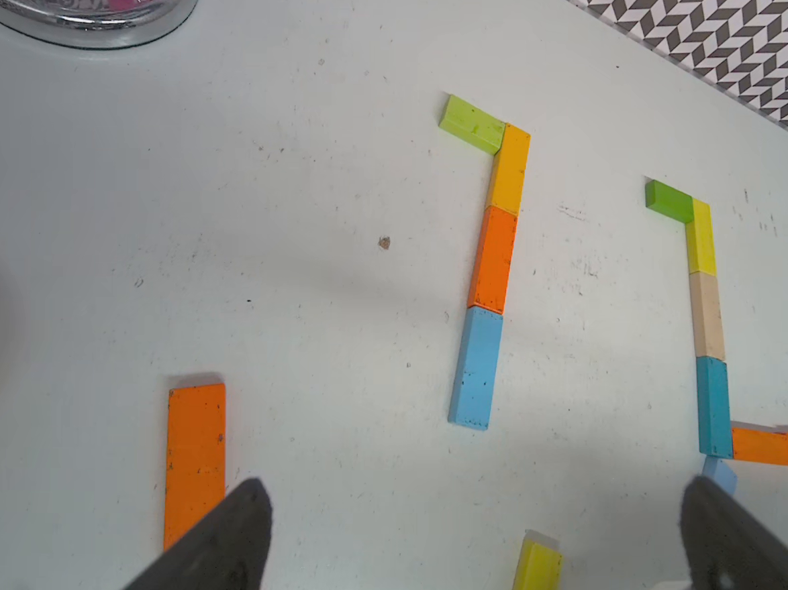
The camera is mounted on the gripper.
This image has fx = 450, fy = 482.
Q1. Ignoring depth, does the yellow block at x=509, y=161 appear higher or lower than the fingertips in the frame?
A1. higher

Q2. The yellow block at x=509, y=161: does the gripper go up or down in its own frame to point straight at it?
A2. down

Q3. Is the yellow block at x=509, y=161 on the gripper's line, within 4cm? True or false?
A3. false

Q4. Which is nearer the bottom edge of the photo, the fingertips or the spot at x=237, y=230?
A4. the fingertips

